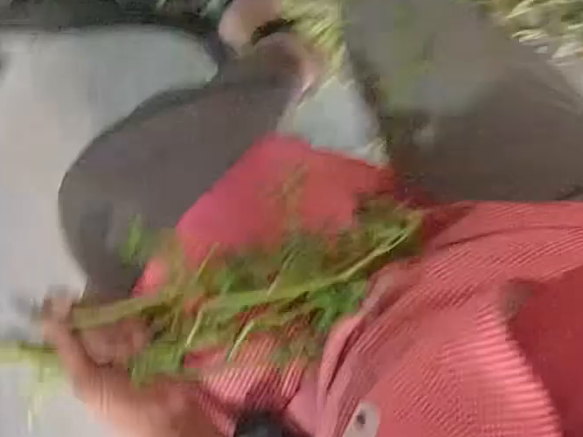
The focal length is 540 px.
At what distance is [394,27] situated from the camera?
0.429m

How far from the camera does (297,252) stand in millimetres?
363

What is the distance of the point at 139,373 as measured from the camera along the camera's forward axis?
0.343 meters

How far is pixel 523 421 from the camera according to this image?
19.1 cm

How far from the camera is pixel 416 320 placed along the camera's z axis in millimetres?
301
